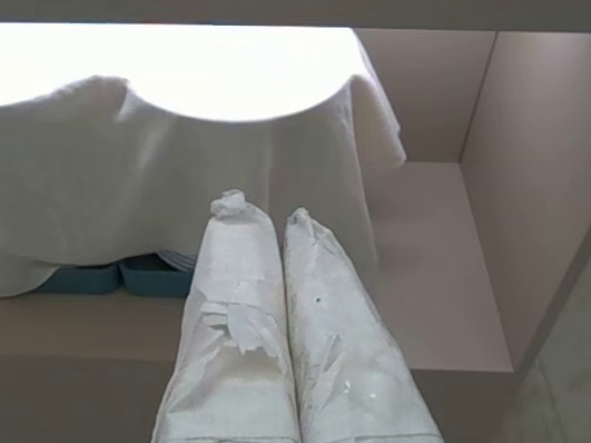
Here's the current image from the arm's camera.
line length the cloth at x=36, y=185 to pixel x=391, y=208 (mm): 457
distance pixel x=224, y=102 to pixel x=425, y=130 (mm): 417
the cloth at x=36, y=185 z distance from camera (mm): 700
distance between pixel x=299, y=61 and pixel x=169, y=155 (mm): 156
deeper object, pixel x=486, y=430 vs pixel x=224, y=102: pixel x=486, y=430
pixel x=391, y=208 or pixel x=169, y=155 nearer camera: pixel x=169, y=155
